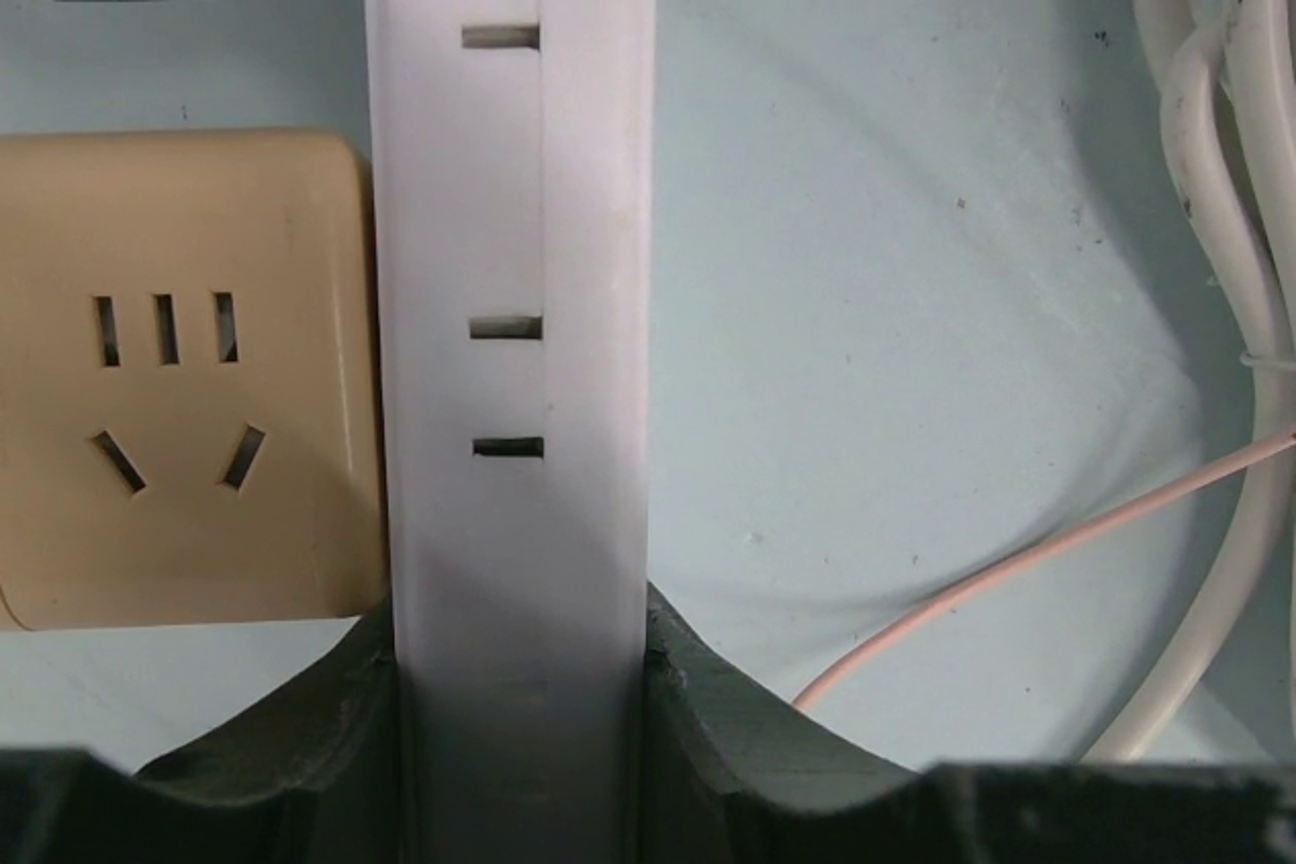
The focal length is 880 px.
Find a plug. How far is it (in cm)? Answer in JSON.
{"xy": [103, 286], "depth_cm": 9.2}
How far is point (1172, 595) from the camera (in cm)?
17.0
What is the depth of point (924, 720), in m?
0.185
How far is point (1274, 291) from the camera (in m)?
0.140
